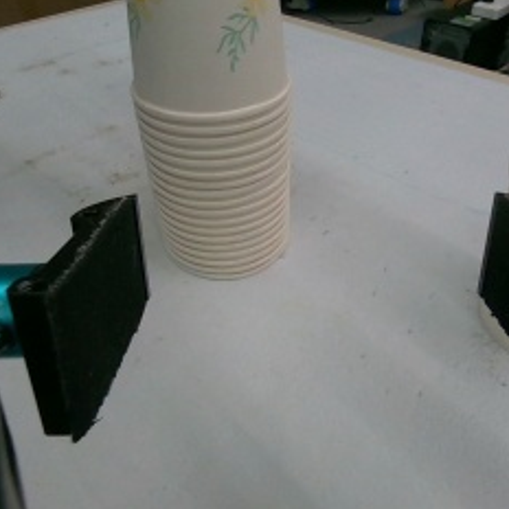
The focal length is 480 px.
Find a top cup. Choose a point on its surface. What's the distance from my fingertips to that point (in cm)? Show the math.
Where the fingertips would meet: at (314, 277), depth: about 11.2 cm
Top cup: at (207, 31), depth: about 17.3 cm
Ahead = object depth - fingertip depth = 17.3 - 11.2 = 6.1 cm
Right of the fingertips: about -3.4 cm
Down from the fingertips: about -8.6 cm
Distance = sqrt(ahead^2 + right^2 + down^2) = sqrt(6.1^2 + (-3.4)^2 + (-8.6)^2) = 11.1 cm
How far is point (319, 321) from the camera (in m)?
0.230
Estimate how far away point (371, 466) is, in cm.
17.8
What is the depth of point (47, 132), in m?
0.376
